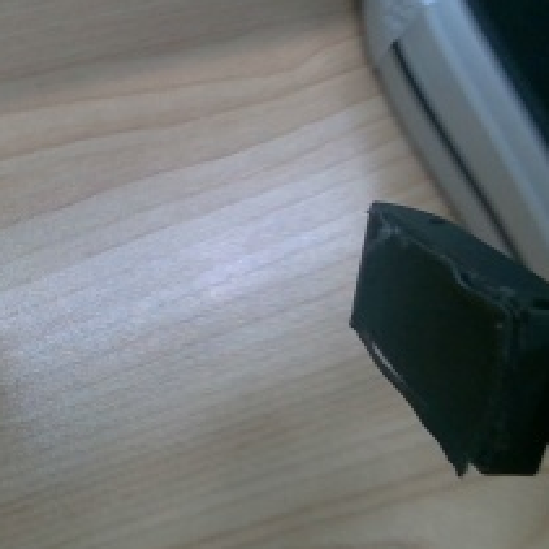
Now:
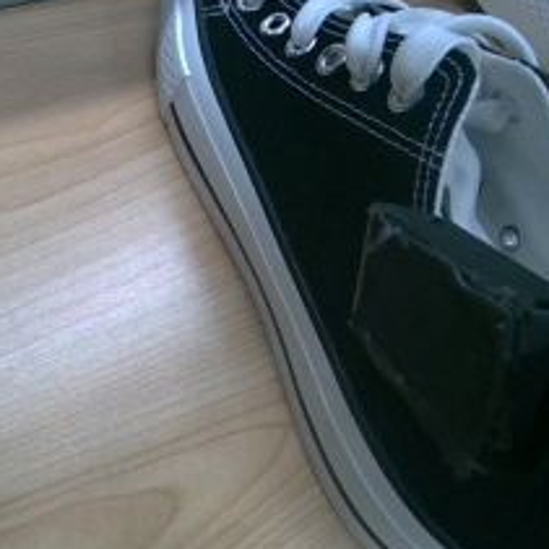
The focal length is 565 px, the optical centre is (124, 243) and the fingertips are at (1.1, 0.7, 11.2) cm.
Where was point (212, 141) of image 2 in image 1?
[467, 85]
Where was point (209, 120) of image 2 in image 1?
[466, 59]
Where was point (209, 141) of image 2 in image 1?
[461, 86]
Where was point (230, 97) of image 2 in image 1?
[500, 28]
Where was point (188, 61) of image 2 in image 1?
out of view
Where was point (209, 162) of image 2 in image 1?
[452, 117]
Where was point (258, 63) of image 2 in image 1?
out of view
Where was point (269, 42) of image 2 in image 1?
out of view
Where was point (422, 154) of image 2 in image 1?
out of view
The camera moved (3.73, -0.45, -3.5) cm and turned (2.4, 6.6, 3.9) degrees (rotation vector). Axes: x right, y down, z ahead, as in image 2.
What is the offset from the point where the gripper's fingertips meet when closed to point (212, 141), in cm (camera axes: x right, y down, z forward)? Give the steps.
Same point in image 1: (467, 85)
Lens distortion: small
With the camera's turn undone = (467, 85) rotated by (-2.4, -6.6, -3.9) degrees = (371, 99)
Parallax in x = 371 - 212 = 159 px
Pixels from centre = 371 - 124 = 247 px
Depth = (focal length * move right - pixels from centre * move ahead) / parallax = (565 * 3.73 - 247 * (-3.5)) / 159 = (2107.45 - (-864.5)) / 159 = 2971.95 / 159 = 18.7 cm
Right of the camera = (x - centre x) * depth / focal length = (212 - 124) * 18.7 / 565 = 2.9 cm
Down from the camera = (y - centre y) * depth / focal length = (141 - 243) * 18.7 / 565 = -3.4 cm
Offset = (right, down, depth) - fingertips = (2.9, -3.4, 18.7) - (1.1, 0.7, 11.2) = (1.8, -4.1, 7.5) cm
Between the fingers? no
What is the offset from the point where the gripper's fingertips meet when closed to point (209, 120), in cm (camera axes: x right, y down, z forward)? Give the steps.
Same point in image 1: (466, 59)
Lens distortion: small
With the camera's turn undone = (466, 59) rotated by (-2.4, -6.6, -3.9) degrees = (368, 76)
Parallax in x = 368 - 209 = 159 px
Pixels from centre = 368 - 124 = 244 px
Depth = (focal length * move right - pixels from centre * move ahead) / parallax = (565 * 3.73 - 244 * (-3.5)) / 159 = (2107.45 - (-854)) / 159 = 2961.45 / 159 = 18.6 cm
Right of the camera = (x - centre x) * depth / focal length = (209 - 124) * 18.6 / 565 = 2.8 cm
Down from the camera = (y - centre y) * depth / focal length = (120 - 243) * 18.6 / 565 = -4.0 cm
Offset = (right, down, depth) - fingertips = (2.8, -4.0, 18.6) - (1.1, 0.7, 11.2) = (1.7, -4.7, 7.4) cm
Between the fingers? no
